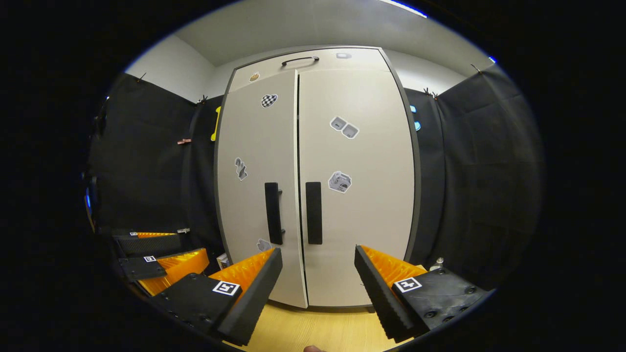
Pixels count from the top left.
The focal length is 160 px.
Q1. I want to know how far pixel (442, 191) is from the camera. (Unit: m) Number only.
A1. 0.807

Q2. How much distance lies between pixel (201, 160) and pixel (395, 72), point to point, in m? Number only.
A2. 1.153

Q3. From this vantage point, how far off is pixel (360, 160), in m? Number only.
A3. 0.301

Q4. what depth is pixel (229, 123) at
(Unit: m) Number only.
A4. 0.361

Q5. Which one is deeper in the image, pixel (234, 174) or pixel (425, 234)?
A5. pixel (425, 234)

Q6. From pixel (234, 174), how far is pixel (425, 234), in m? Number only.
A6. 1.171

